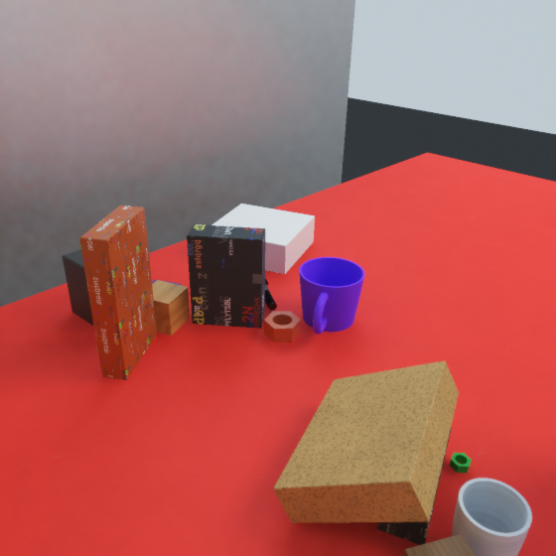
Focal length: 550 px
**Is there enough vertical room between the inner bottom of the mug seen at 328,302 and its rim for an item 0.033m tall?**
yep

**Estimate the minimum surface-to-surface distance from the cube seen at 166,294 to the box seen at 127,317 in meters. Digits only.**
0.007

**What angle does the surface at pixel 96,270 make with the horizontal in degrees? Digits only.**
90

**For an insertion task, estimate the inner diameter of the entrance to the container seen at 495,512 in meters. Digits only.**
0.045

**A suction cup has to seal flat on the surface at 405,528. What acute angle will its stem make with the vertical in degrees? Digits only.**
90

